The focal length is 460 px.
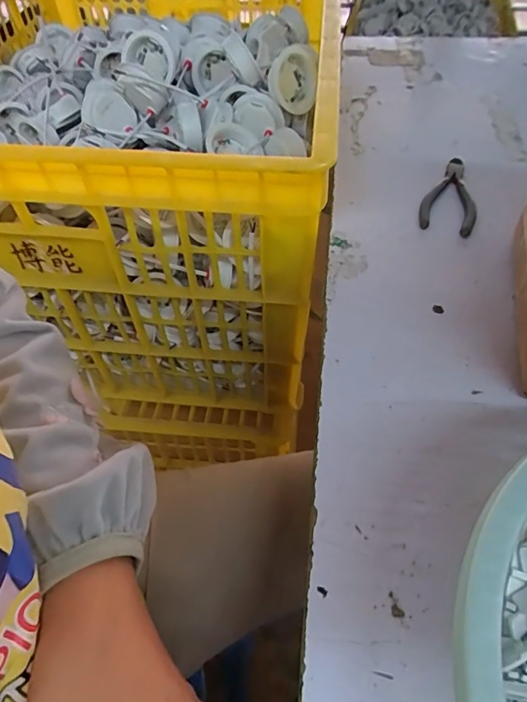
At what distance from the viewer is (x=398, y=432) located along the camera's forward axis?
30.6 cm

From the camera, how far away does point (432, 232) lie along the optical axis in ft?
1.418

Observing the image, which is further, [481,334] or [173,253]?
[173,253]

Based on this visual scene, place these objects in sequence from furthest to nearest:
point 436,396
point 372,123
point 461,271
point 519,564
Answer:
point 372,123 > point 461,271 > point 436,396 > point 519,564

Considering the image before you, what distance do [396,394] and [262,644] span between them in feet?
2.829

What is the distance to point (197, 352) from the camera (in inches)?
25.01

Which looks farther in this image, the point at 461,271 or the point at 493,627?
the point at 461,271

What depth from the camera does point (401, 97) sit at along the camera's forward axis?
622 millimetres

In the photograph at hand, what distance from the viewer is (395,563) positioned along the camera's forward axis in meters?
0.255

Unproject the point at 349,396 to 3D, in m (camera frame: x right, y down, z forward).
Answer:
(0.061, 0.032, 0.326)

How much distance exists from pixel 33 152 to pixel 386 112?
436mm

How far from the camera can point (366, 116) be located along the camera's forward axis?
1.920 feet

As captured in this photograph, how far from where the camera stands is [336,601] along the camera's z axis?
24.4 centimetres

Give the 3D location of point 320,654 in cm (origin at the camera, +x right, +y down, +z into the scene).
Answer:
(2.8, 15.2, 22.9)

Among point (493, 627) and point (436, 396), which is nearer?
point (493, 627)

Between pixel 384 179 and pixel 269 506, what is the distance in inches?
14.43

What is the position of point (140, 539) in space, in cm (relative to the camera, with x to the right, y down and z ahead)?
(-6.6, 10.2, 24.6)

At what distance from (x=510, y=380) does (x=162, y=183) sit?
1.113 feet

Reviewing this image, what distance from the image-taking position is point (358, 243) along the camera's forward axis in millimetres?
427

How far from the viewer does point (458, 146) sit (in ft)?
1.767

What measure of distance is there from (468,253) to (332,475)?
0.250m

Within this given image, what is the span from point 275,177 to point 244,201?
0.036 m

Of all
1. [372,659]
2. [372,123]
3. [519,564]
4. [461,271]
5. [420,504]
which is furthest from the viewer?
[372,123]
